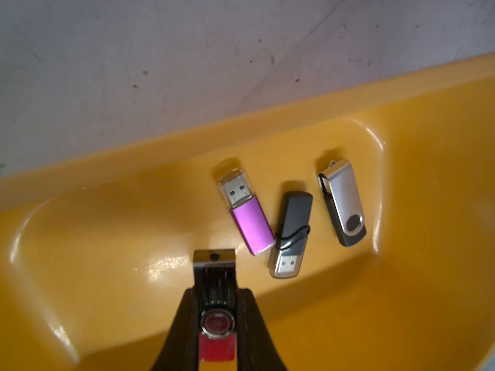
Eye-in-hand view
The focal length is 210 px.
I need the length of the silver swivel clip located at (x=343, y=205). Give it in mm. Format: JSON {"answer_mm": 56}
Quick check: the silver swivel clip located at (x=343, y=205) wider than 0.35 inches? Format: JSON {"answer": true}
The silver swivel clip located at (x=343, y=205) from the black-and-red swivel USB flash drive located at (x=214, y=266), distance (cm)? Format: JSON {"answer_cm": 9.2}
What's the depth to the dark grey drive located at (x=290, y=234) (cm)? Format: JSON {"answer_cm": 12.6}
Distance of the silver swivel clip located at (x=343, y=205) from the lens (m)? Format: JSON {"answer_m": 0.127}
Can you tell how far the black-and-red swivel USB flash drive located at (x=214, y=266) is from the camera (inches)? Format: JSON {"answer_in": 3.1}
